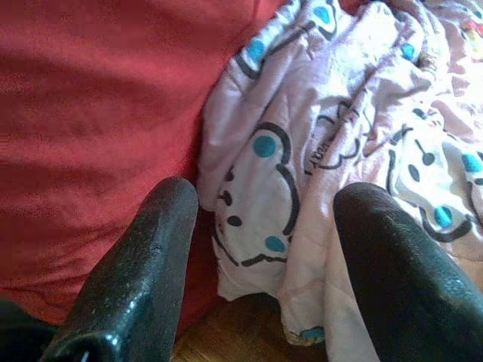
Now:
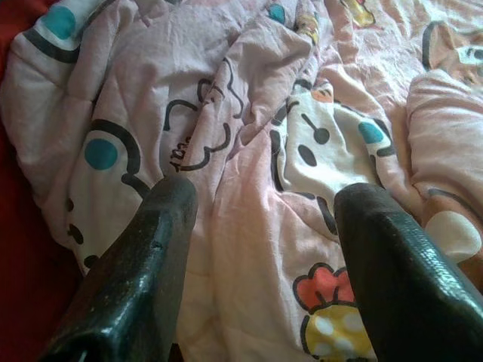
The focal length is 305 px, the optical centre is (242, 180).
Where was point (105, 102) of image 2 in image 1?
[275, 111]
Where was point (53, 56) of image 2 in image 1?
[247, 74]
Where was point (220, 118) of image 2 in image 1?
[354, 134]
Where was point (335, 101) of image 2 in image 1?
[444, 131]
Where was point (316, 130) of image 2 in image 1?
[425, 153]
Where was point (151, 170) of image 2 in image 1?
[296, 164]
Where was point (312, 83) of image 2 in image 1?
[425, 112]
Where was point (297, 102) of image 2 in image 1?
[412, 129]
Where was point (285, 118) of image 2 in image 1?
[400, 140]
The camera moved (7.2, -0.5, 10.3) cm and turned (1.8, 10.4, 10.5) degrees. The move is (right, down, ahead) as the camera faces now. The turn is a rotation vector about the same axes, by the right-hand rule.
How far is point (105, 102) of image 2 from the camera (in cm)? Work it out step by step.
Same point in image 1: (275, 111)
Lens distortion: small
Corrected for the turn = (275, 111) rotated by (-1.8, -10.4, -10.5) degrees = (208, 121)
Disparity in x = 208 − 105 = 103 px
Pixels from centre = 208 − 242 = -34 px
Depth = (focal length × move right − pixels from centre × move ahead) ÷ disparity = (305 × 7.2 − (-34) × 10.3) ÷ 103 = (2196 − (-350.2)) ÷ 103 = 2546.2 ÷ 103 = 24.7 cm
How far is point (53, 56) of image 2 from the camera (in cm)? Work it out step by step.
Same point in image 1: (247, 74)
Lens distortion: small
Corrected for the turn = (247, 74) rotated by (-1.8, -10.4, -10.5) degrees = (173, 89)
Disparity in x = 173 − 53 = 120 px
Pixels from centre = 173 − 242 = -69 px
Depth = (focal length × move right − pixels from centre × move ahead) ÷ disparity = (305 × 7.2 − (-69) × 10.3) ÷ 120 = (2196 − (-710.7)) ÷ 120 = 2906.7 ÷ 120 = 24.2 cm
